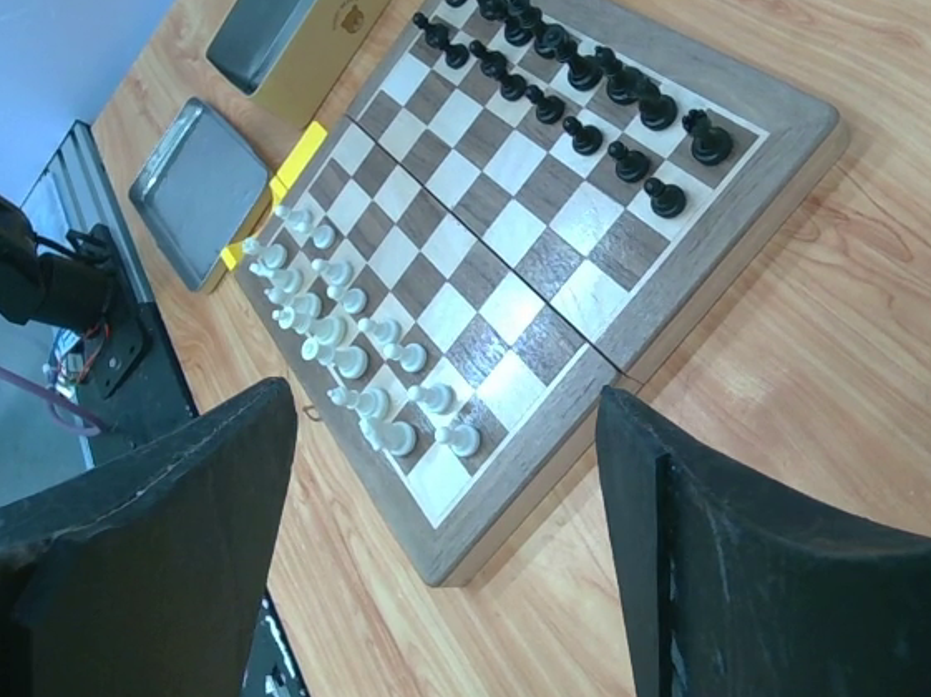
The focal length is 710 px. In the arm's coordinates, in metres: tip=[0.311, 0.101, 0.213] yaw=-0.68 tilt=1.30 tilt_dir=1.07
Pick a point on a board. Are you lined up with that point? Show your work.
Board: at (505, 238)
Going straight down, the gripper lands at: (713, 494)
Error right in the picture ≈ -0.087 m
Error up in the picture ≈ 0.136 m
Picture right, in the arm's axes = (cos(yaw), sin(yaw)) = (cos(-0.68), sin(-0.68)) = (0.778, -0.629)
Picture up, in the arm's axes = (-sin(yaw), cos(yaw)) = (0.629, 0.778)
Move = error right * picture right + error up * picture up = -0.087 * (0.778, -0.629) + 0.136 * (0.629, 0.778) = (0.018, 0.161) m
Goal = tip + move = (0.311, 0.101) + (0.018, 0.161) = (0.329, 0.262) m
Distance to move = sqrt(0.018^2 + 0.161^2) = 0.162 m
Lined up (within 0.02 m)? 0.162 >= 0.02, so no
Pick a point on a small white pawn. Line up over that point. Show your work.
Small white pawn: at (460, 437)
Going straight down, the gripper lands at: (713, 494)
Error right in the picture ≈ -0.114 m
Error up in the picture ≈ 0.033 m
Picture right, in the arm's axes = (cos(yaw), sin(yaw)) = (cos(-0.68), sin(-0.68)) = (0.778, -0.629)
Picture up, in the arm's axes = (-sin(yaw), cos(yaw)) = (0.629, 0.778)
Move = error right * picture right + error up * picture up = -0.114 * (0.778, -0.629) + 0.033 * (0.629, 0.778) = (-0.068, 0.097) m
Goal = tip + move = (0.311, 0.101) + (-0.068, 0.097) = (0.243, 0.198) m
Distance to move = sqrt((-0.068)^2 + 0.097^2) = 0.118 m
Lined up already (within 0.02 m)? 0.118 >= 0.02, so no
